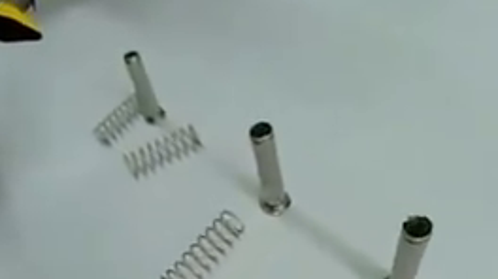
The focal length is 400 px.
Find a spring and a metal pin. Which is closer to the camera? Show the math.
Spring: pixel (172, 147), depth: about 27.7 cm
Metal pin: pixel (272, 196), depth: about 21.1 cm
Depths: 21.1 < 27.7
Answer: metal pin
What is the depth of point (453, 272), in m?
0.163
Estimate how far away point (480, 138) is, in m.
0.219
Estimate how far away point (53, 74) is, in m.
0.411
